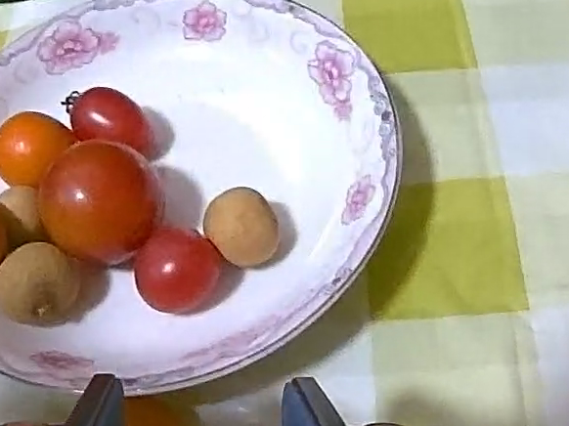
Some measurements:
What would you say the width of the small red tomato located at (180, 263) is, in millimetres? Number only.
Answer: 28
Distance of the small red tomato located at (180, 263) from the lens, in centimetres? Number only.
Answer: 23.6
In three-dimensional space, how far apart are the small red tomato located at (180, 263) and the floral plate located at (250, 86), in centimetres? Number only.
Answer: 9.7
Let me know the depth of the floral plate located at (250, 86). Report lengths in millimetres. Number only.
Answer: 297
